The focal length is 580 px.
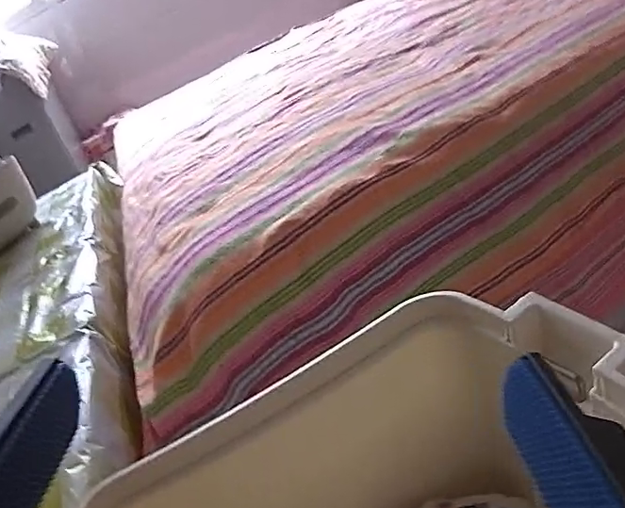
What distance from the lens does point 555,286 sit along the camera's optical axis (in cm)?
48.2

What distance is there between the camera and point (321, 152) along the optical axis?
1.688ft

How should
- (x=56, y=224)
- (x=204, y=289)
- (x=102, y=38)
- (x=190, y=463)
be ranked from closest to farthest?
(x=190, y=463), (x=204, y=289), (x=56, y=224), (x=102, y=38)

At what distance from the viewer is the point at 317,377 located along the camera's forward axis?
0.26m

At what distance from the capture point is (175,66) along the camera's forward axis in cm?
273.1

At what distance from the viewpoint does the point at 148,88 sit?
2711 mm

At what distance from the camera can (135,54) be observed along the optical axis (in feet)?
8.66

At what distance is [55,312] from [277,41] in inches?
47.12

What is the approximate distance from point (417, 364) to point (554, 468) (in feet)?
0.59

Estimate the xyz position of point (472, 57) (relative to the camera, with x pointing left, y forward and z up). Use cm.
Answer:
(-17.9, 60.0, 21.6)

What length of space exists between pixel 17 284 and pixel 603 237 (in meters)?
0.63

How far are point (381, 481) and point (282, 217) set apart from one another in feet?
0.73

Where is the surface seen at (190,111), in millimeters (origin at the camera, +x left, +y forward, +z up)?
(233, 1074, 272)

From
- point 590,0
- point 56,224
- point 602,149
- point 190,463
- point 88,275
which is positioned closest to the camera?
point 190,463

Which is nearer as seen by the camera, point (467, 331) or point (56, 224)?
point (467, 331)

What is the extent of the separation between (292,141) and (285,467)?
0.39 metres

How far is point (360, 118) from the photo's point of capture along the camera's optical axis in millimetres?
558

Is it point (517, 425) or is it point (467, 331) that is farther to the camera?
point (467, 331)

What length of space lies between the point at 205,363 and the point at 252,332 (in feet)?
0.13

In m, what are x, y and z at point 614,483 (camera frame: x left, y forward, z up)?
(-0.043, 0.071, -0.034)

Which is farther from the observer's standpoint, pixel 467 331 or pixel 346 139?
pixel 346 139

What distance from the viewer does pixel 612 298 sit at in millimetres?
509

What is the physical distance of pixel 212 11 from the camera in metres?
2.71
